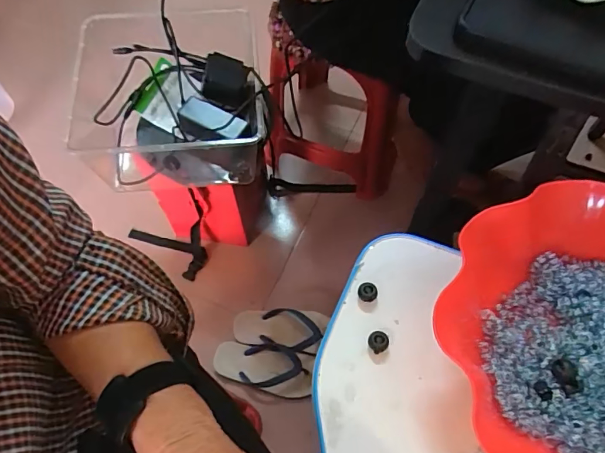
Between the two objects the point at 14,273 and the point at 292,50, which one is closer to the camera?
the point at 14,273

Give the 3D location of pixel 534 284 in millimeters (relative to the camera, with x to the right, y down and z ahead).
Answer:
(182, 46, 360)

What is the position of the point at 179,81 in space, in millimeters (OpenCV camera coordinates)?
(-231, -271, 847)

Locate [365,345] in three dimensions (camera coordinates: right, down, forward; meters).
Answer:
(0.048, 0.093, 0.347)

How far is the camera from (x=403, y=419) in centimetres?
32.3

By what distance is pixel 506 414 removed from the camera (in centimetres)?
30.3

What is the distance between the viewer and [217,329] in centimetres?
98.6

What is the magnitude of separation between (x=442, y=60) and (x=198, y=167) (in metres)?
0.551

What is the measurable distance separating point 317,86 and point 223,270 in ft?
2.029

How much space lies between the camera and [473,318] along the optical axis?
1.111 ft

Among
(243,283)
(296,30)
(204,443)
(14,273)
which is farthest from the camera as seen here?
(243,283)

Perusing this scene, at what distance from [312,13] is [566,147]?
1.442ft

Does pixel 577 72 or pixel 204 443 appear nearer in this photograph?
pixel 204 443

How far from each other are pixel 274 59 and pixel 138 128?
0.961 ft

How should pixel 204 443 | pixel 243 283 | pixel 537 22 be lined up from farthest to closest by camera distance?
1. pixel 243 283
2. pixel 537 22
3. pixel 204 443

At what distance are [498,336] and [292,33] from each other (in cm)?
65.2

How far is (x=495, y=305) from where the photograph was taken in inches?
13.88

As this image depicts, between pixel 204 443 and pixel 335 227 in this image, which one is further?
pixel 335 227

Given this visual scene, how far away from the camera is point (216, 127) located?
30.47 inches

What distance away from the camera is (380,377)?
0.338 metres

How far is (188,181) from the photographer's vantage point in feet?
2.640

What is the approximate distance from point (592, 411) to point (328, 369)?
0.178m

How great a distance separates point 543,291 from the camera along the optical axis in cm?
35.6
